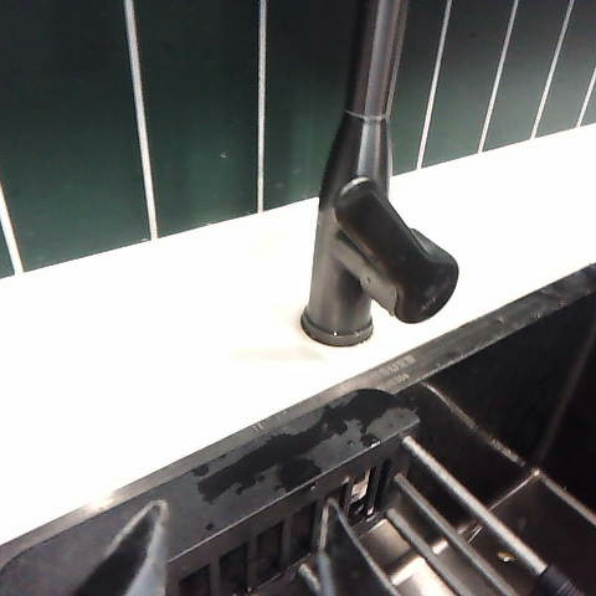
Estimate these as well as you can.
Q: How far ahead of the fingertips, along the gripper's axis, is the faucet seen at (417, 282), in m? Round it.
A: 0.18 m
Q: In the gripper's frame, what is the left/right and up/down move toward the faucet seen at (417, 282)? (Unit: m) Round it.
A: 0.07 m right, 0.05 m down
